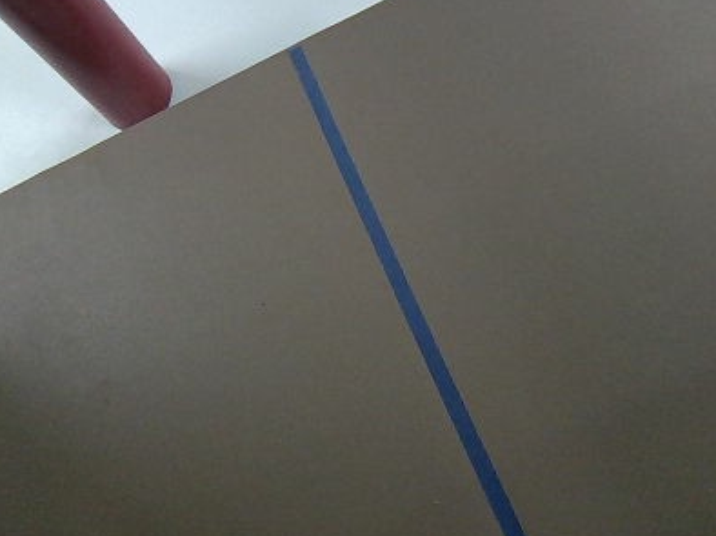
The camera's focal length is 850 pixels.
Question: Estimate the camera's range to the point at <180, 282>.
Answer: 54.5 cm

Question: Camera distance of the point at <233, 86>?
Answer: 58.9 cm

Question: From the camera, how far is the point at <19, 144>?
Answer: 74.5 cm

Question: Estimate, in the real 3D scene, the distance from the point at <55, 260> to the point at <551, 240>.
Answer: 32.8 cm

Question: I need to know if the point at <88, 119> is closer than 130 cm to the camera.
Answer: Yes

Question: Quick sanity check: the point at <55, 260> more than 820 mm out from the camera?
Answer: No

